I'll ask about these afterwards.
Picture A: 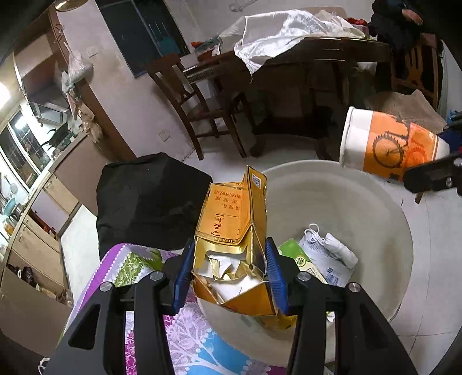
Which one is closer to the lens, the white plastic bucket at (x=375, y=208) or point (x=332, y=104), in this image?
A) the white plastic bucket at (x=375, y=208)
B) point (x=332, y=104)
A
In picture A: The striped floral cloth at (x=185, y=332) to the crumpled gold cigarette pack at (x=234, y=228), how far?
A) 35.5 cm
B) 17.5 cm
B
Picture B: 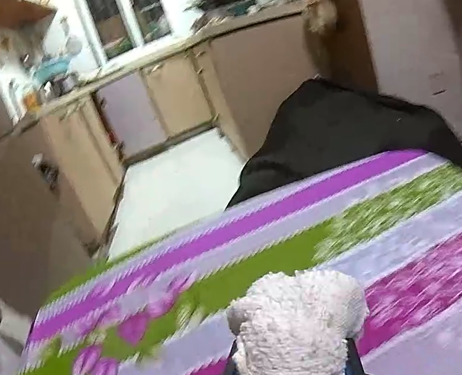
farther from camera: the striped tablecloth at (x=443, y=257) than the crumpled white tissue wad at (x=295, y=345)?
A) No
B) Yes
B
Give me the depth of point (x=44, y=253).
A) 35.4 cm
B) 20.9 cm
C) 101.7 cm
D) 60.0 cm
C
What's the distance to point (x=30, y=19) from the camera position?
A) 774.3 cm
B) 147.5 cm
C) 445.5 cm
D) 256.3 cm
D
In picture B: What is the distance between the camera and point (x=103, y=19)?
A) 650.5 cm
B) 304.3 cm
B
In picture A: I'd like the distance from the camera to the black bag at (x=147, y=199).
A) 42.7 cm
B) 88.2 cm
B
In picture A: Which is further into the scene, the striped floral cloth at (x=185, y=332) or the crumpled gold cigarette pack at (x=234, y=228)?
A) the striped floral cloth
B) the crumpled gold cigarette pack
A
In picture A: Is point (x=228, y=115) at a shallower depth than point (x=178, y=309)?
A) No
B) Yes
A
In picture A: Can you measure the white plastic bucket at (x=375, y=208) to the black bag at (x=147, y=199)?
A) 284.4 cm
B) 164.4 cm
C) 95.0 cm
C
